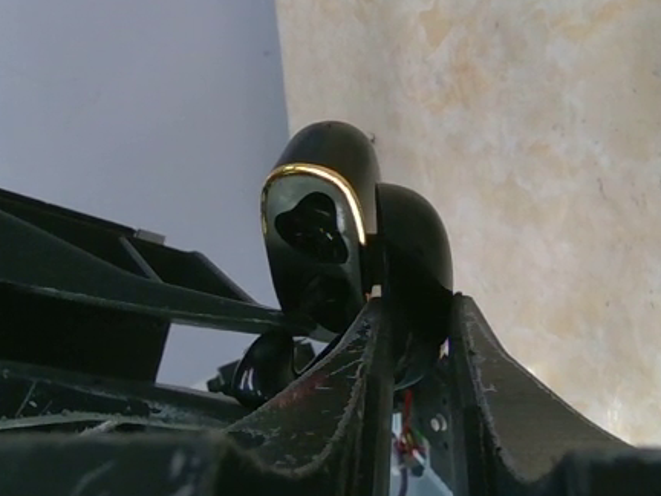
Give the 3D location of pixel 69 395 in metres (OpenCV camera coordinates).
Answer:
(-0.055, 0.032, 0.156)

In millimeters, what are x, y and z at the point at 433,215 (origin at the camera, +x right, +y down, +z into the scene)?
(21, -7, 133)

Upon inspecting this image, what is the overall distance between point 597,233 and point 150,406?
0.797ft

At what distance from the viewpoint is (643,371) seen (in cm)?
30.9

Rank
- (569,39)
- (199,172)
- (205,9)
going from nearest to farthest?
(569,39)
(205,9)
(199,172)

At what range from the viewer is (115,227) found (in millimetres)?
212

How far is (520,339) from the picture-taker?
40.4 cm

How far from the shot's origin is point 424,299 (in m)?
0.14

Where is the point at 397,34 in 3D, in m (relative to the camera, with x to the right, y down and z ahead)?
(0.049, -0.154, 0.469)

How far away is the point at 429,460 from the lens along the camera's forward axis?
564mm

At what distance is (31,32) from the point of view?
68.2 centimetres

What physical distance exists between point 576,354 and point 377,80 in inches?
10.49

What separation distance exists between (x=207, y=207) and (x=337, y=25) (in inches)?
12.35

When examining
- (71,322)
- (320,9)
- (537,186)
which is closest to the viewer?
(71,322)

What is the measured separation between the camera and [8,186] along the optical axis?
28.40 inches

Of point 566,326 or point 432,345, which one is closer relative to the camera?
point 432,345

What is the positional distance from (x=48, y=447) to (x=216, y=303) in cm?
12.0

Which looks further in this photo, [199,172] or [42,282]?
[199,172]

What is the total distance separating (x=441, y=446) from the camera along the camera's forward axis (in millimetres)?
526

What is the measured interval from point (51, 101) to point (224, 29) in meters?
0.19

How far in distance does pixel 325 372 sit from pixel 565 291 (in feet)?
0.94

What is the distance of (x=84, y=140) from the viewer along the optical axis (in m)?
0.73
